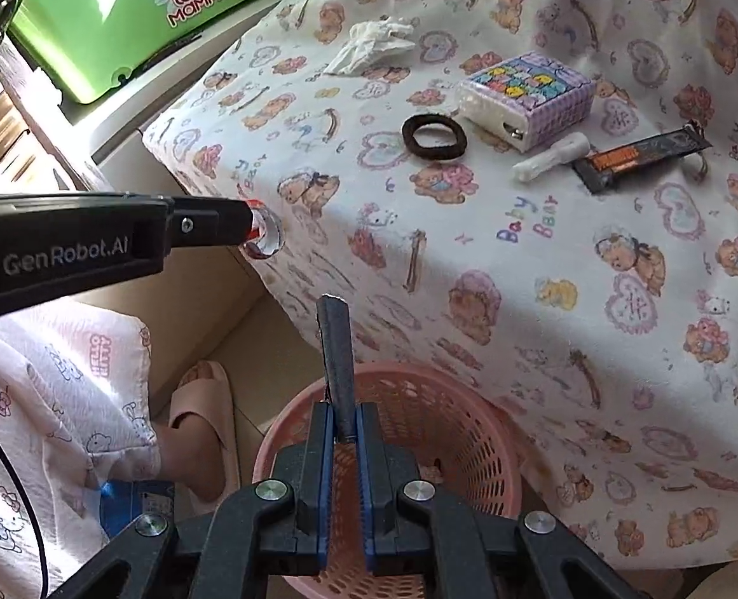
Question: Estimate the distance between the camera and the surface at (214, 308).
Answer: The depth is 24.3 inches.

Question: Are the camera and the surface at (187, 384) less than 9.3 inches apart?
Answer: No

Question: Quick one: the surface at (346, 495) or the surface at (568, 415), which is farther out from the camera?
Answer: The surface at (346, 495) is the farther one.

Question: Where along the depth axis is the surface at (415, 191), counting from the camera?
Answer: Approximately 7.4 inches.

Question: Checking: how far is the surface at (379, 101) from my camera right now?
Answer: It's roughly 9.4 inches from the lens.

Question: If you measured straight from the surface at (415, 191) to the surface at (346, 495) with a ruler, what would you get?
Answer: I'd say 17.7 inches.

